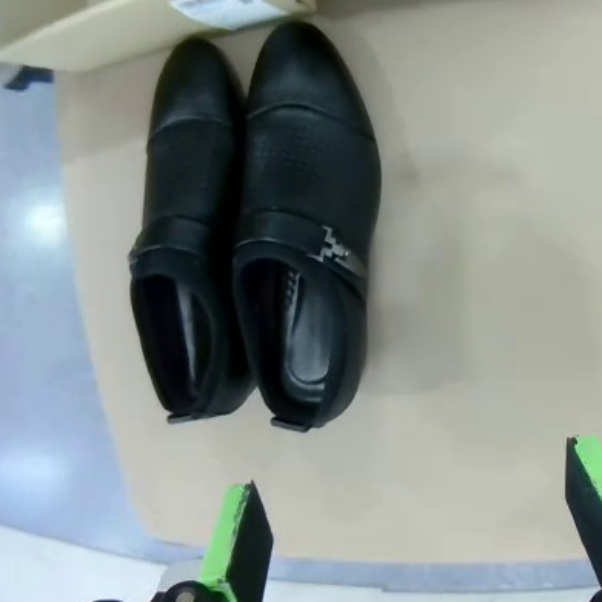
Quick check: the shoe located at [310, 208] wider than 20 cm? no
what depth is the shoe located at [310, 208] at 34.7 cm
